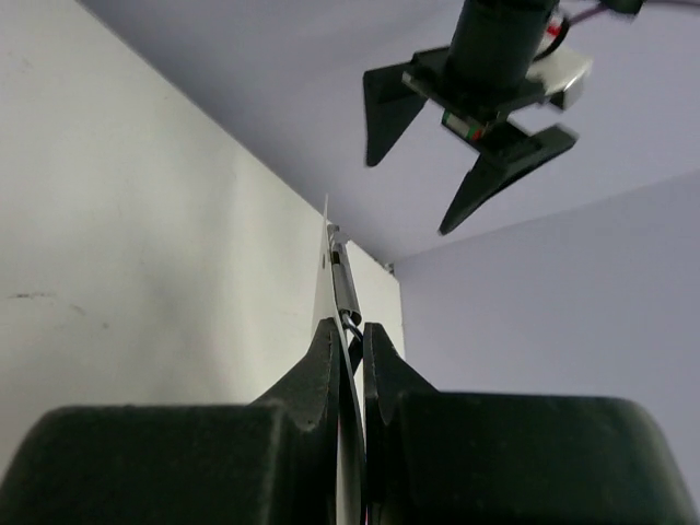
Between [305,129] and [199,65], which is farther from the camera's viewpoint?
[305,129]

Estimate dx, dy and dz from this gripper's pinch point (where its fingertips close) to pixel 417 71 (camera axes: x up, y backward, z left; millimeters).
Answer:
(159, -152, -45)

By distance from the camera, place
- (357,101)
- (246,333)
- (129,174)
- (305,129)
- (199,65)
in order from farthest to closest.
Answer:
(305,129) > (357,101) > (199,65) > (246,333) > (129,174)

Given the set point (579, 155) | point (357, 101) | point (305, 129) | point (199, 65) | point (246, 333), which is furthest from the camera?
point (579, 155)

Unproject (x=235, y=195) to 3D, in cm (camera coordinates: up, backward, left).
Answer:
(7.8, -47.7, 13.3)

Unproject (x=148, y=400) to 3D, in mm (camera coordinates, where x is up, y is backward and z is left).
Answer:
(-102, -321, 156)

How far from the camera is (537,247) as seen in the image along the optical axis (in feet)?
2.37

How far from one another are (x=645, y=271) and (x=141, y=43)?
718 mm

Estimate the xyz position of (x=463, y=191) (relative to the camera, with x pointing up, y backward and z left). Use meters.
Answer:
(0.052, -0.301, -0.076)

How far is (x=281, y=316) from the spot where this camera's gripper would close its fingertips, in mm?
350

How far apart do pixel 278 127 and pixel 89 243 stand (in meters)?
0.30

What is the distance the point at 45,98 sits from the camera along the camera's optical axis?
0.32 metres

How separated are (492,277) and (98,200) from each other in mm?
601

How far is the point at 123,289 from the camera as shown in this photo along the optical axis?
1.079 ft

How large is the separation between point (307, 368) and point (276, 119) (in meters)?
0.49

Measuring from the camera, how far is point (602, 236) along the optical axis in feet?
2.23

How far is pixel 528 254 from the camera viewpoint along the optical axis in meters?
0.73

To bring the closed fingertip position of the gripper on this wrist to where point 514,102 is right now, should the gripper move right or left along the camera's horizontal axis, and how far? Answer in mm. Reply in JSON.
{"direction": "right", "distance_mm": 108}

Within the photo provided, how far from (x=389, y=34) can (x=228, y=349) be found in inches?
14.29

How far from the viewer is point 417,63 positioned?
0.31 m

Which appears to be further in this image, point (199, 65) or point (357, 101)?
point (357, 101)

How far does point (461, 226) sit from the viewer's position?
2.506ft

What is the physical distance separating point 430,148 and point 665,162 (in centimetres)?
35.3

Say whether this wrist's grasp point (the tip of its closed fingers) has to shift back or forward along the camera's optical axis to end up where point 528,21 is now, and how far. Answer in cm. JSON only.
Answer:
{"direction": "forward", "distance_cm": 10.3}

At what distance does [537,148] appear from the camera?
0.961 ft

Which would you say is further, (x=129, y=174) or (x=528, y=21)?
(x=129, y=174)

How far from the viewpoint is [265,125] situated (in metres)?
0.55
